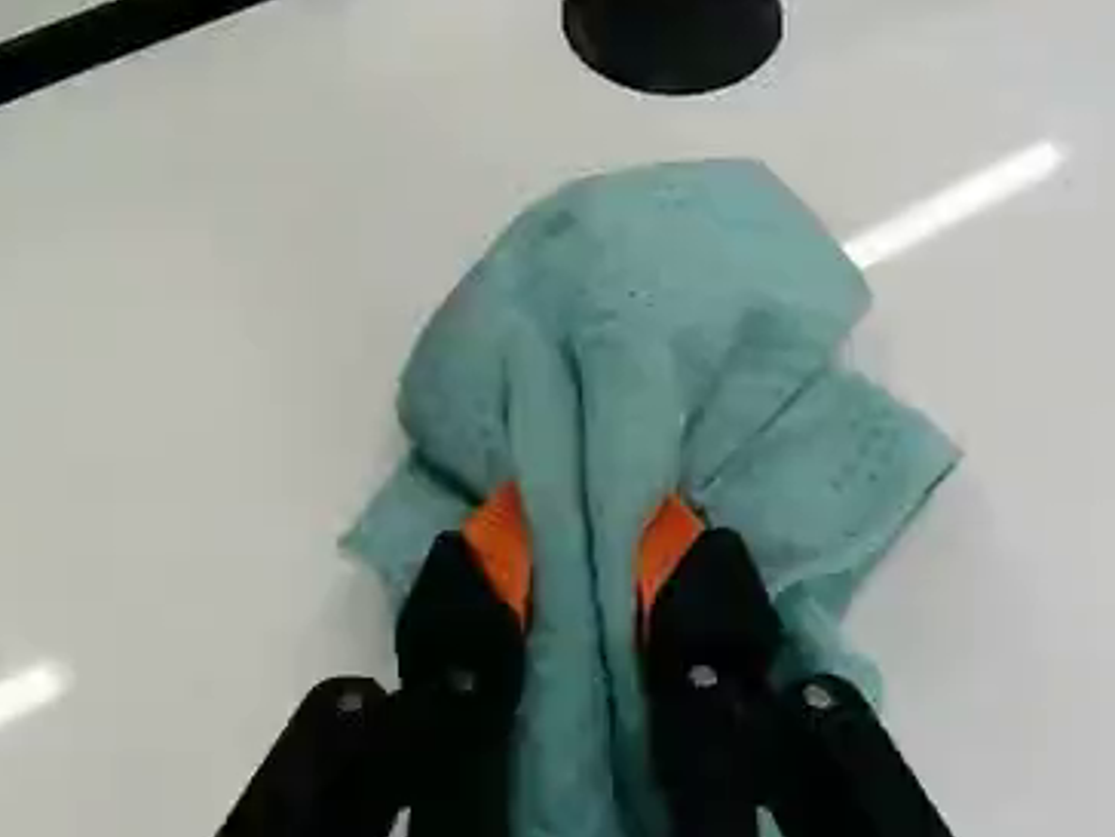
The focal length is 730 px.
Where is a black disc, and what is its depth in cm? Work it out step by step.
Position in the image: (663, 13)
Opposite edges: (565, 18), (779, 18)
Apparent size = 779 - 565 = 214 px
True size ≈ 8.8 cm
Distance = focal length · true size / apparent size = 730 · 8.8 / 214 = 30.0 cm
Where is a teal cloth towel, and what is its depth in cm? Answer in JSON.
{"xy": [641, 341], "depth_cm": 14.8}
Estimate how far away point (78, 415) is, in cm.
22.8
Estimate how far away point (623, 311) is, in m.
0.151
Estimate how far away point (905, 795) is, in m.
0.106
